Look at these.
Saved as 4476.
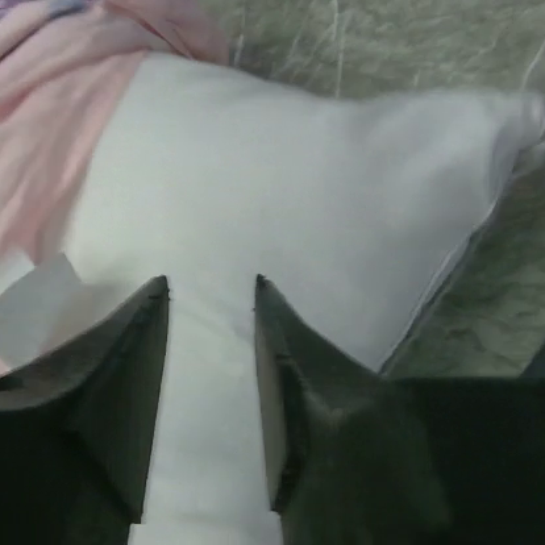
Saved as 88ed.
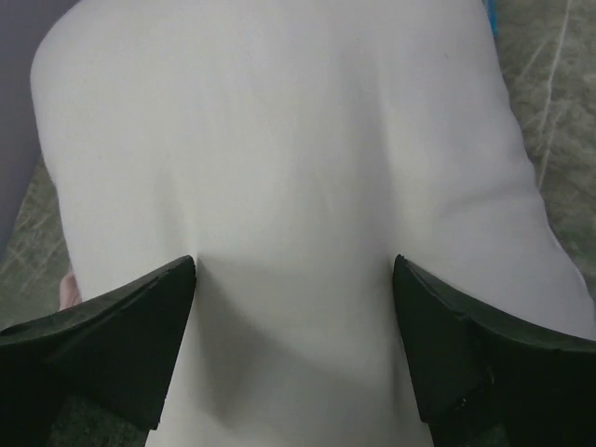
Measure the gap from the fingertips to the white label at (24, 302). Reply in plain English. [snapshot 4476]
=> My estimate: 6.0 inches.
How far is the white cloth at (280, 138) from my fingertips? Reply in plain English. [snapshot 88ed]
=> That's about 2.1 inches.
